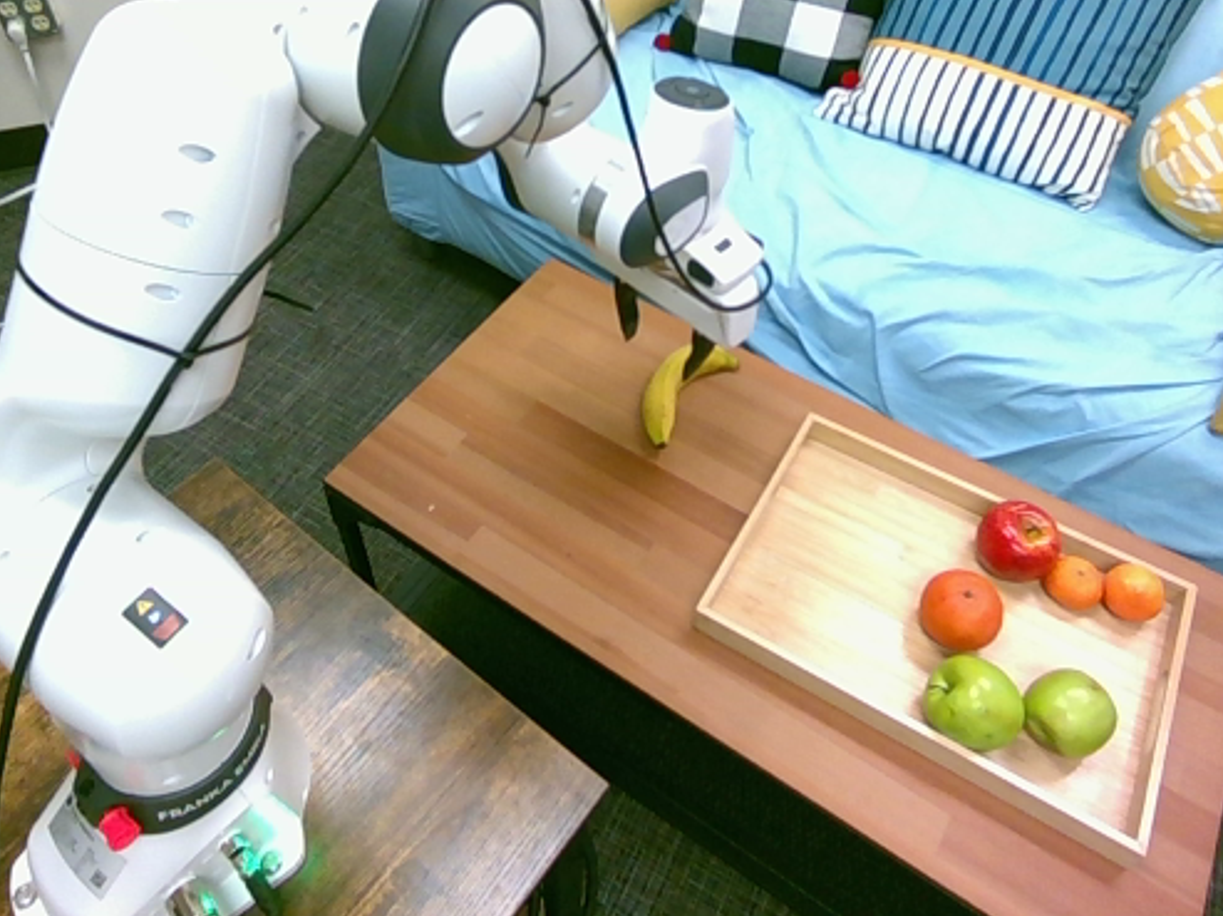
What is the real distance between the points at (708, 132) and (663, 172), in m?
0.058
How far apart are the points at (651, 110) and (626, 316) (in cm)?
30.7
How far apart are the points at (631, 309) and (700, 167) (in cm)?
26.8
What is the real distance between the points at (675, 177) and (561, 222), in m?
0.110
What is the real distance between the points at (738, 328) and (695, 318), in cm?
5.0
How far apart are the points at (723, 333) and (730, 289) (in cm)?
5.6
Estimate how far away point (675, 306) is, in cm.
103.9
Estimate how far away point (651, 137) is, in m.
0.865
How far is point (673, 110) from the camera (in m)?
0.865
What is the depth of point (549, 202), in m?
0.892
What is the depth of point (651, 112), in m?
0.881
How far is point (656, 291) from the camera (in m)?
1.052
